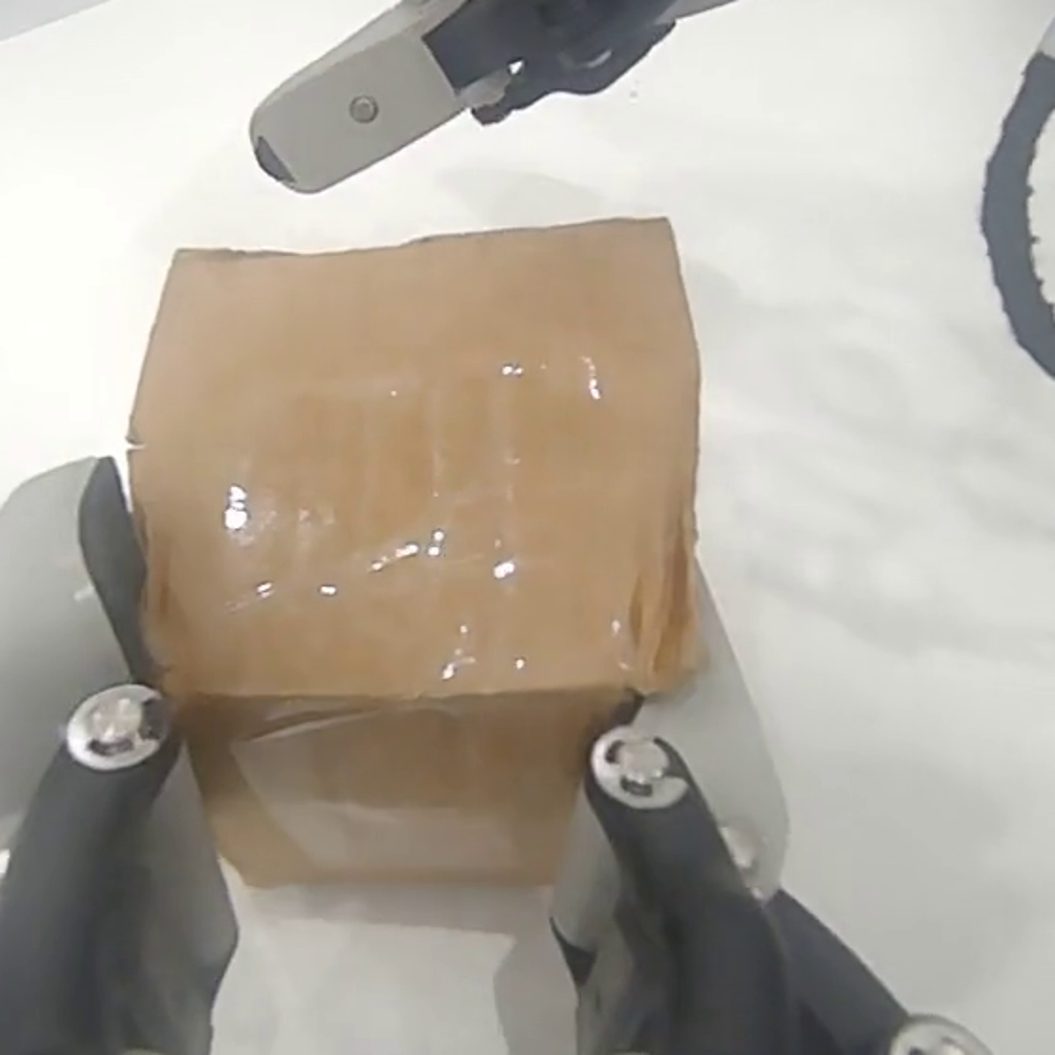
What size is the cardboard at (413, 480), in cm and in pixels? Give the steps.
Actual span ≈ 9.8 cm
Endpoints: (413, 243), (413, 881)
Span in pixels = 881 - 243 = 638 px
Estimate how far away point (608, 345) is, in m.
0.125
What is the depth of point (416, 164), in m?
0.322
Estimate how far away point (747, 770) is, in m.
0.099
